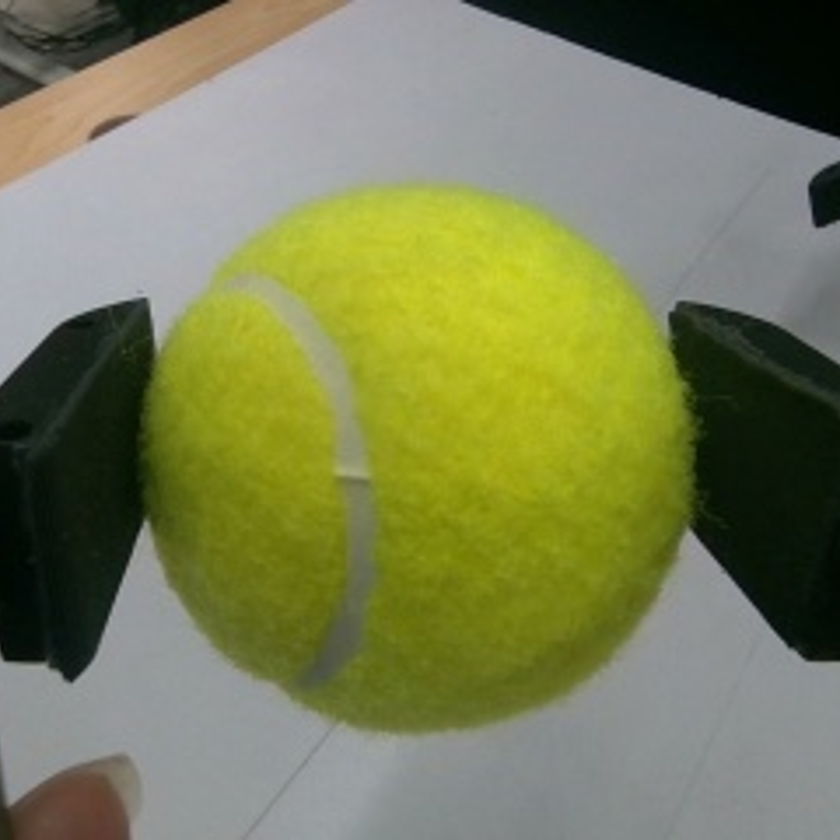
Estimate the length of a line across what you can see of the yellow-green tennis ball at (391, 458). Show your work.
True size ~ 6.7 cm
Endpoints: (145, 458), (691, 458)
Size in pixels = 691 - 145 = 546 px
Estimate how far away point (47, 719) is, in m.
0.222
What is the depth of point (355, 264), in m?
0.086
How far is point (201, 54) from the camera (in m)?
0.525
